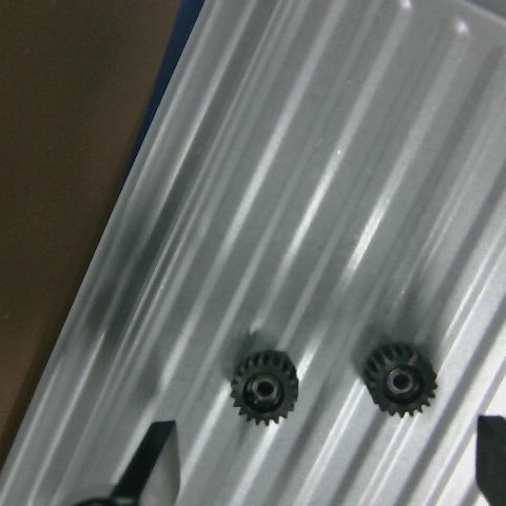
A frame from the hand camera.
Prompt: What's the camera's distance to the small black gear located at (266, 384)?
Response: 15.7 cm

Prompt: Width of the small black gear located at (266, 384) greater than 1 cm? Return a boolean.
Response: True

